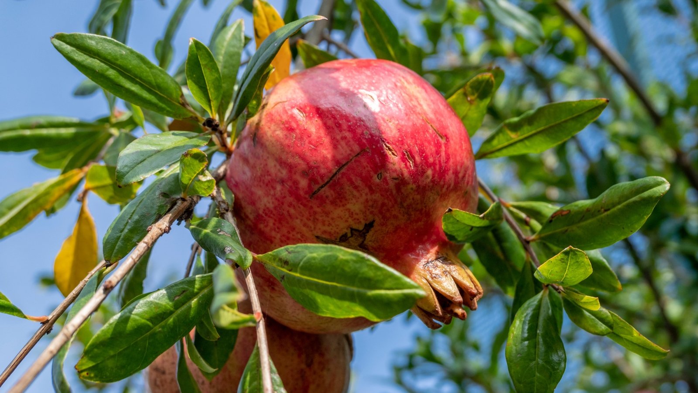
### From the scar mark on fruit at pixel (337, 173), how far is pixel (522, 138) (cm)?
11.4 cm

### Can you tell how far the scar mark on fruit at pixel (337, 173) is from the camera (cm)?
30.1 cm

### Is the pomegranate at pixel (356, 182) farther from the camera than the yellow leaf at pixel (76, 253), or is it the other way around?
The yellow leaf

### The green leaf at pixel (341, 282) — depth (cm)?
26.4 cm

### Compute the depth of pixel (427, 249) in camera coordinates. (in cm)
32.4 cm

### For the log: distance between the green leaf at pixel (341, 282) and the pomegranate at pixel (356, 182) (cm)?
4.8 cm

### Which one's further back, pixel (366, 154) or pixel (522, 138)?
Pixel (522, 138)

